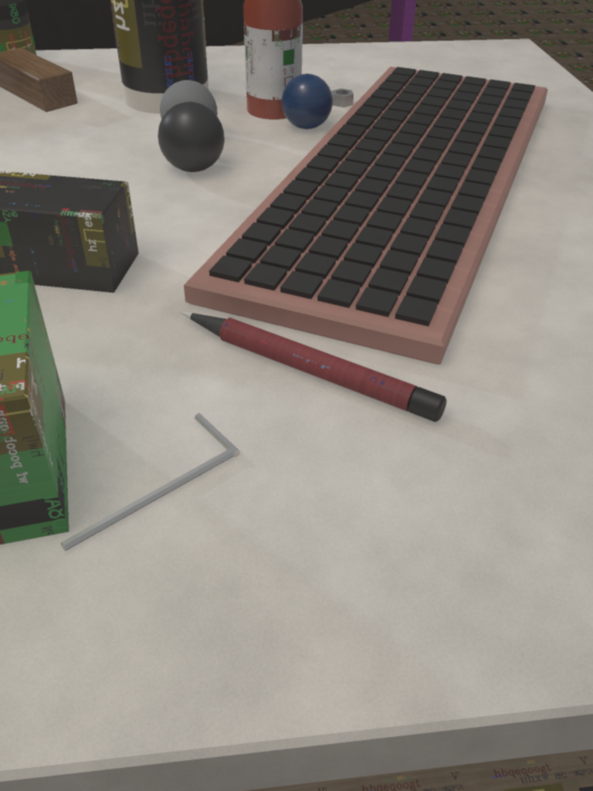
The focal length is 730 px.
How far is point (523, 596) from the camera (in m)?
0.242
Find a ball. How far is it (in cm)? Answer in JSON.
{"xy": [306, 101], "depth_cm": 51.3}
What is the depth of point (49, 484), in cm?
24.2
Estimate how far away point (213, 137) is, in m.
0.459
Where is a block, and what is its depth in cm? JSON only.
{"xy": [36, 80], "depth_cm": 54.6}
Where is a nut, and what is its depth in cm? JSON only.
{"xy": [343, 97], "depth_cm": 56.9}
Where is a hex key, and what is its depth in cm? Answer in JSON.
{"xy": [161, 490], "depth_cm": 27.1}
